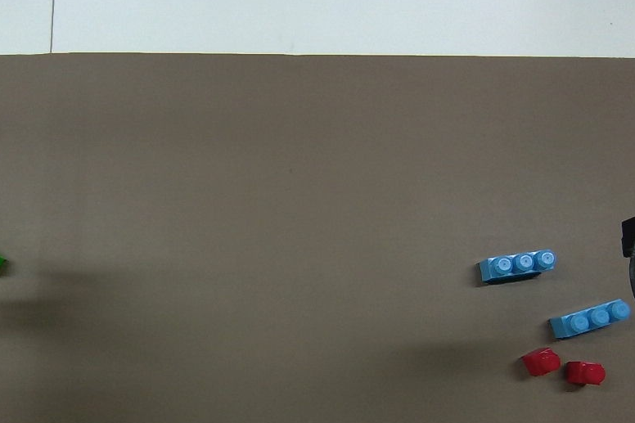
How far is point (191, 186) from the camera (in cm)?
88.0
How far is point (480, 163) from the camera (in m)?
0.881
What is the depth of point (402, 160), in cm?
88.1
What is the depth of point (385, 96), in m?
0.891
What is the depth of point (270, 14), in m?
0.913
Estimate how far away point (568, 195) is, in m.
0.875
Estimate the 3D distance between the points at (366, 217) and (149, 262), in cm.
34.4
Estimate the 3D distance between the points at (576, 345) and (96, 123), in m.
0.818
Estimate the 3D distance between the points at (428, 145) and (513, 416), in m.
0.437
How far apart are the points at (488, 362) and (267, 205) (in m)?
0.412
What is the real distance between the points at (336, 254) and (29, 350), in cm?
48.8
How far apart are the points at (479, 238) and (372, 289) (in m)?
0.185
